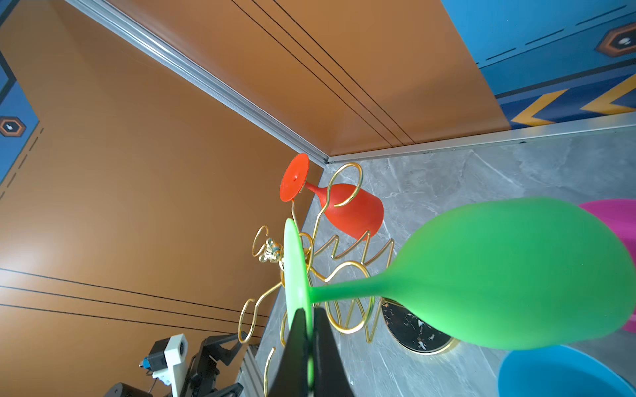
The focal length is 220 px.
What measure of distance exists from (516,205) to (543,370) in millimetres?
197

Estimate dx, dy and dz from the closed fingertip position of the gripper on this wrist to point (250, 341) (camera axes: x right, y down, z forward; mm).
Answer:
(-222, 471, 733)

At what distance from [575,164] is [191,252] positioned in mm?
889

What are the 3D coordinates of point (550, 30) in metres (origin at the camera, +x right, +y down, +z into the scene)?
(0.297, -0.187, 0.275)

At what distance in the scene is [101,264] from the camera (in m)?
0.604

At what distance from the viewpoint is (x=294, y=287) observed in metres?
0.112

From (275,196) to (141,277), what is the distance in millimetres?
467

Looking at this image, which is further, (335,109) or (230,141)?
(230,141)

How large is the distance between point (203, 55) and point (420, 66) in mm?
563

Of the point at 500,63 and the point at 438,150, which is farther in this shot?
the point at 438,150

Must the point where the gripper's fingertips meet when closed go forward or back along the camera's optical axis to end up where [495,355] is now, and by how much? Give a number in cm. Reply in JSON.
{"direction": "forward", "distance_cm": 22.1}

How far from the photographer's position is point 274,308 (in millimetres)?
786

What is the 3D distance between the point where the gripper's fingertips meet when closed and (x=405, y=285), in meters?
0.047

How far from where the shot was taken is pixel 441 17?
30.8 cm

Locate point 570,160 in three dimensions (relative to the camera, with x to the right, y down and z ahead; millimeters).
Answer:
(390, -43, 333)

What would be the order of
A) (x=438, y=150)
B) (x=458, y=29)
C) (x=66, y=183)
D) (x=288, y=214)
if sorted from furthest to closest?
(x=288, y=214) > (x=66, y=183) > (x=438, y=150) > (x=458, y=29)

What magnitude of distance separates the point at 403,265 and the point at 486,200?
1.305 feet

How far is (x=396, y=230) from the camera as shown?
1.712 ft

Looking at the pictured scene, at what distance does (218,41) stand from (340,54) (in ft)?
1.027

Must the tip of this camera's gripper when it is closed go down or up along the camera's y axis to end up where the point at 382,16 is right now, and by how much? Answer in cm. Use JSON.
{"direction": "up", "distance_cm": 30.0}

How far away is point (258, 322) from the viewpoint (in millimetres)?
837

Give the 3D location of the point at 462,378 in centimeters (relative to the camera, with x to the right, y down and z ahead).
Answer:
(22.7, 26.1, 33.3)

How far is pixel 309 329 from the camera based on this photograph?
0.079 m

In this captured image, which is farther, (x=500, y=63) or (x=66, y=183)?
(x=66, y=183)

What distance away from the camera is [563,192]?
0.326 metres

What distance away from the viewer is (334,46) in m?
0.422

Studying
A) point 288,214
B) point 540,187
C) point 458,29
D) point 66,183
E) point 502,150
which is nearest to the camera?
point 458,29
